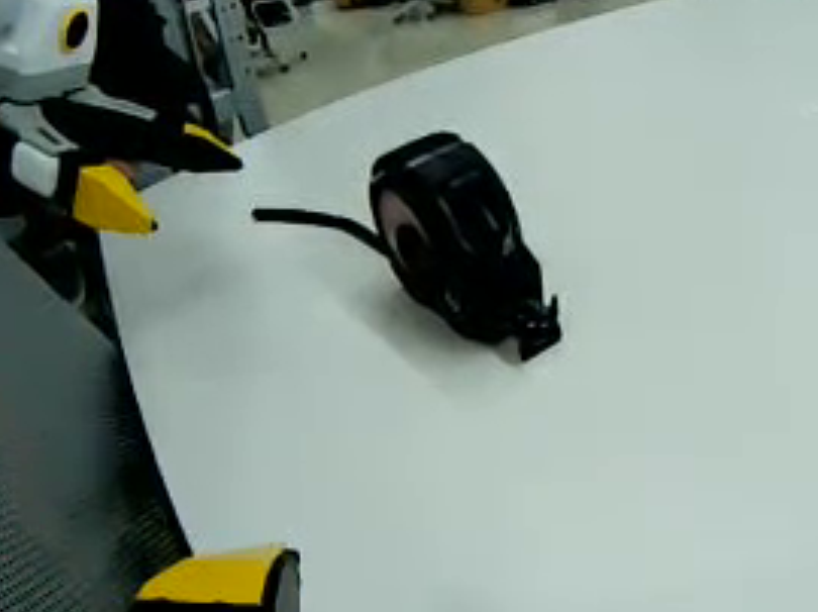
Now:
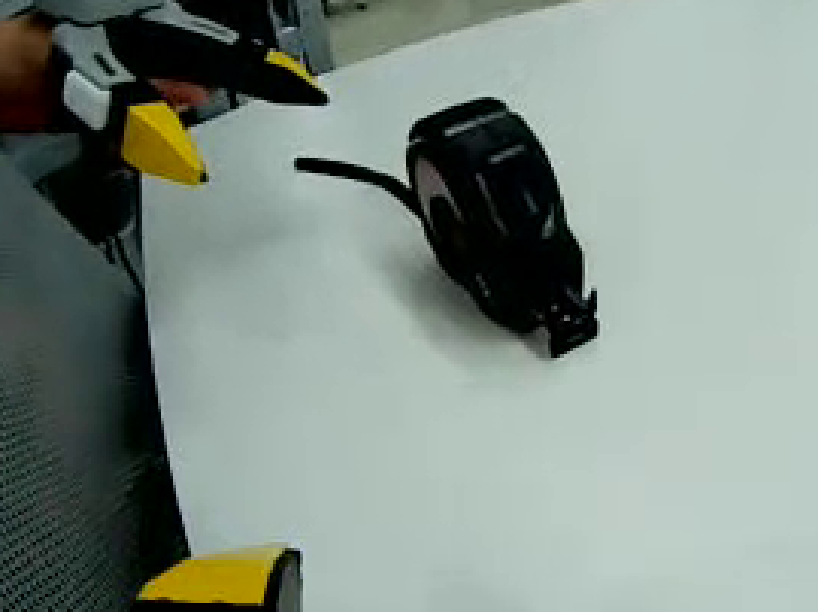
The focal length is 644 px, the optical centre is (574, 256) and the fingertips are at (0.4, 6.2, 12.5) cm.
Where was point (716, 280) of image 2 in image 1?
[665, 284]
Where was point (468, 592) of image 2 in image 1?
[459, 607]
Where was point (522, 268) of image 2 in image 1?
[487, 283]
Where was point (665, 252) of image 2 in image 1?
[615, 264]
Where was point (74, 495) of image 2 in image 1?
[71, 538]
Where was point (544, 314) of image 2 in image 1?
[511, 323]
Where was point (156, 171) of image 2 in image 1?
[110, 227]
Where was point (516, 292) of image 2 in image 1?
[484, 305]
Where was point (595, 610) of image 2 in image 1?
out of view
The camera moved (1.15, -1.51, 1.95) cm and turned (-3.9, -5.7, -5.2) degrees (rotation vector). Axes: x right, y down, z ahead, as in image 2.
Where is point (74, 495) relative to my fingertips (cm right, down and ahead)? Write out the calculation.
Same point in image 1: (71, 538)
Lens distortion: noticeable, but triangulation still works here
Without the rotation = (71, 538) rotated by (3.9, 5.7, 5.2) degrees = (158, 431)
Disparity in x = 158 - 74 = 84 px
Pixels from centre = 158 - 574 = -416 px
Depth = (focal length * move right - pixels from centre * move ahead) / disparity = (644 * 1.15 - (-416) * 1.95) / 84 = (740.6 - (-811.2)) / 84 = 1551.8 / 84 = 18.5 cm
Right of the camera: about -19.9 cm
Down from the camera: about 9.5 cm
From the fingertips = (right, down, depth) - fingertips = (-19.9, 9.5, 18.5) - (0.4, 6.2, 12.5) = (-20.3, 3.3, 6.0) cm
Would the fingertips close on that exact spot? no
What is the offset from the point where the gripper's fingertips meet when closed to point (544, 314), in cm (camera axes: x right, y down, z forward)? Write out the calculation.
Same point in image 1: (511, 323)
Lens distortion: small
Without the rotation = (511, 323) rotated by (3.9, 5.7, 5.2) degrees = (572, 276)
Disparity in y = 276 - 314 = -38 px
Pixels from centre = 276 - 256 = 20 px
Depth = (focal length * move down - pixels from centre * move ahead) / disparity = (644 * (-1.51) - 20 * 1.95) / (-38) = (-972.44 - 39) / (-38) = -1011.44 / (-38) = 26.6 cm
Right of the camera = (x - centre x) * depth / focal length = (544 - 574) * 26.6 / 644 = -1.2 cm
Down from the camera = (y - centre y) * depth / focal length = (314 - 256) * 26.6 / 644 = 2.4 cm
From the fingertips = (right, down, depth) - fingertips = (-1.2, 2.4, 26.6) - (0.4, 6.2, 12.5) = (-1.6, -3.8, 14.1) cm
Would the fingertips close on that exact spot? no
